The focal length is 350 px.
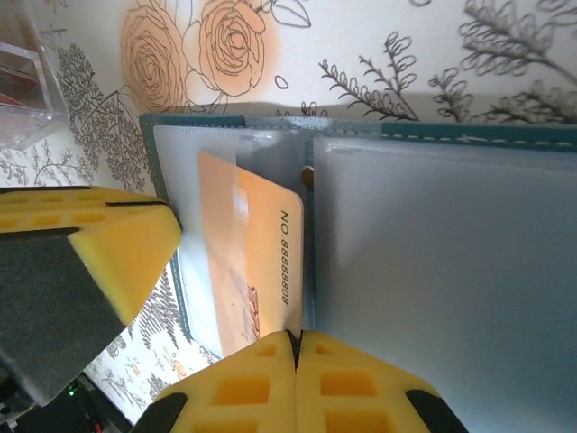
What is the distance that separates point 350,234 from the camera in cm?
8.6

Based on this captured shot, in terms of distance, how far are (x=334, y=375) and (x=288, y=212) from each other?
3.6 centimetres

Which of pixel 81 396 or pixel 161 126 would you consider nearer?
pixel 161 126

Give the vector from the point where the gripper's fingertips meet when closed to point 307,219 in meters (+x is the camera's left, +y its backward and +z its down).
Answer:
(-0.003, 0.000, -0.035)

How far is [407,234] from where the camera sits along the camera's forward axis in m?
0.08

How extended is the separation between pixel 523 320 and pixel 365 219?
1.46 inches

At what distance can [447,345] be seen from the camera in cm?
8.0

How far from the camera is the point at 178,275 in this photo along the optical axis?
6.19 inches

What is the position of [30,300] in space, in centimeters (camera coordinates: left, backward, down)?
(7.2, -9.6, 2.3)

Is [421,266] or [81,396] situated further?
[81,396]

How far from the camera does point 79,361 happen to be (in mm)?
109

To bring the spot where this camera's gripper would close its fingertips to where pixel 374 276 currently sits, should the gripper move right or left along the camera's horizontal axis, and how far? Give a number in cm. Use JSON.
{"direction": "right", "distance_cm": 1.9}

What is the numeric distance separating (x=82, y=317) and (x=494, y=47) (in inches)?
4.85

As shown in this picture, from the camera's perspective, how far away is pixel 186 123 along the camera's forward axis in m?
0.12

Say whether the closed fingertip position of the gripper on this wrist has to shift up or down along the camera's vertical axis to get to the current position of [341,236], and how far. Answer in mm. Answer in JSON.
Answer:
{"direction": "up", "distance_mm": 30}

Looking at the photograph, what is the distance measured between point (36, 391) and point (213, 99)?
10.3cm

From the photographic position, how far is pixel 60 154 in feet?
0.68

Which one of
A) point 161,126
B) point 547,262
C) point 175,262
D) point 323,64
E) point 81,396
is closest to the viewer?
point 547,262

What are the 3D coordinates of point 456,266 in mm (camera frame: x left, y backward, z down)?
(-34, -72, 10)

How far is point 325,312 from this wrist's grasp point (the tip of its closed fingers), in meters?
0.01

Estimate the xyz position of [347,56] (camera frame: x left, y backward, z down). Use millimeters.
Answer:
(-13, -78, -36)

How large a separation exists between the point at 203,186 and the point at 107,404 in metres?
0.36

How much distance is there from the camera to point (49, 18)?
0.516ft

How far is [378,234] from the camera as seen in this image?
8.1 cm

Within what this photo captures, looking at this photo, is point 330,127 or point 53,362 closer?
point 330,127

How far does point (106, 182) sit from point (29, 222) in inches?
3.08

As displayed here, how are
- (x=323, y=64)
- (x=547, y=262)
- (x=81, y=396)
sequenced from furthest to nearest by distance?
1. (x=81, y=396)
2. (x=323, y=64)
3. (x=547, y=262)
